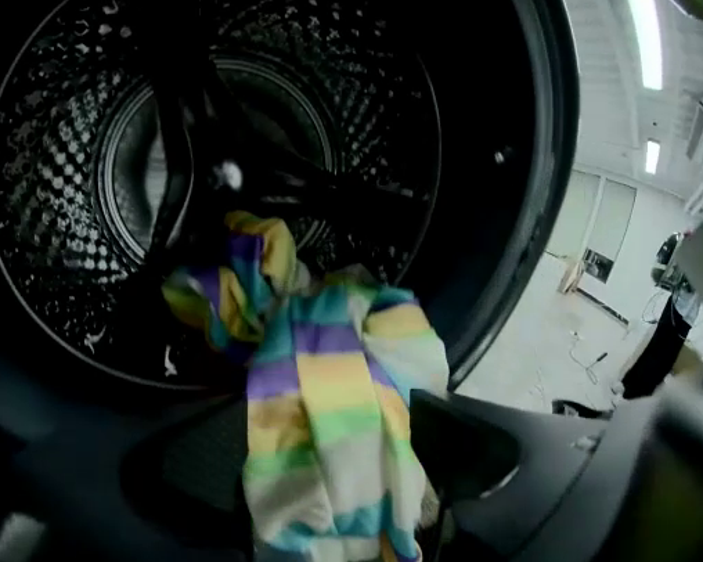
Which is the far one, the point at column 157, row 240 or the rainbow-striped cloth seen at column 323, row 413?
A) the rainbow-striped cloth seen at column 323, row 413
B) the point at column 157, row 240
B
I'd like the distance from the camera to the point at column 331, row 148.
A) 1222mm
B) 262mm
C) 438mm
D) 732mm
C
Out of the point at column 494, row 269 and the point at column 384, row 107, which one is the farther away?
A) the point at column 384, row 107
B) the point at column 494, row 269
A
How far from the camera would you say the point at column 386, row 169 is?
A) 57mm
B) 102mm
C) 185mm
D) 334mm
D
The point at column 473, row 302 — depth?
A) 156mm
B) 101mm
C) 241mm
A
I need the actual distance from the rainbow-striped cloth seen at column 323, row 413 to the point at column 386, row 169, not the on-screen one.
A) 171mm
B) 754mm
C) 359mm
C
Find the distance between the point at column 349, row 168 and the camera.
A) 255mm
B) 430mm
B
